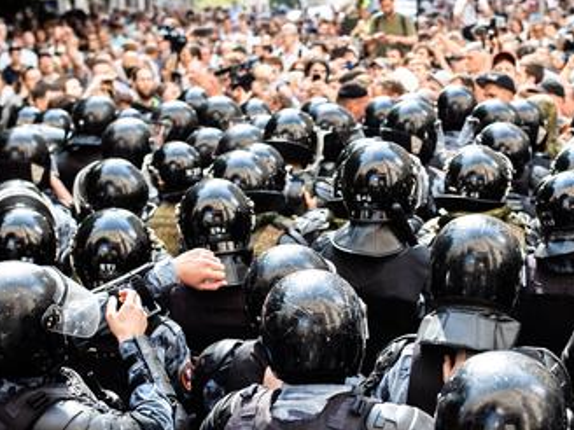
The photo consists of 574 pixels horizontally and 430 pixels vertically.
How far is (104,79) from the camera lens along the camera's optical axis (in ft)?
42.4

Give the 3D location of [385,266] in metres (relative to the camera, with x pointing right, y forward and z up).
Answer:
(0.48, 5.40, -0.25)

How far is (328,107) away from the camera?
919 centimetres

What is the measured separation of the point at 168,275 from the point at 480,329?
1657 millimetres

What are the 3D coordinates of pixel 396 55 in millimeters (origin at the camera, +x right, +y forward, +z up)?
(1508, 15605, 2201)

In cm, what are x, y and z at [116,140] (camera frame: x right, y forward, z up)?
(-125, 829, 54)

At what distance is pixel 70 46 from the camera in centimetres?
1934

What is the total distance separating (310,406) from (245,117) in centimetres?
688

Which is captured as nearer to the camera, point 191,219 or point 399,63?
point 191,219

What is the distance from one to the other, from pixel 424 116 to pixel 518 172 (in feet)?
3.30

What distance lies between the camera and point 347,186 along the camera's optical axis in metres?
5.71

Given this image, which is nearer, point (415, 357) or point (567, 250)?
point (415, 357)

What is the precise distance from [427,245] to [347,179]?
55cm

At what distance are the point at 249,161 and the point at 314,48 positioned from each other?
11181mm

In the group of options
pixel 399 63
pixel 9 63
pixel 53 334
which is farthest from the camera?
pixel 9 63

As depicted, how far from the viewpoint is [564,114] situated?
1130cm

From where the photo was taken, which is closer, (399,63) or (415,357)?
(415,357)

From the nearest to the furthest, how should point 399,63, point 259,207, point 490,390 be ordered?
point 490,390 → point 259,207 → point 399,63

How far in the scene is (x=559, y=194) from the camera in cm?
533

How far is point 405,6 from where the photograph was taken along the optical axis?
3856 cm

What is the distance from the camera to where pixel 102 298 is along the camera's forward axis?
14.2 feet

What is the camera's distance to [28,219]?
548 centimetres

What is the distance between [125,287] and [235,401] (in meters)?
1.15
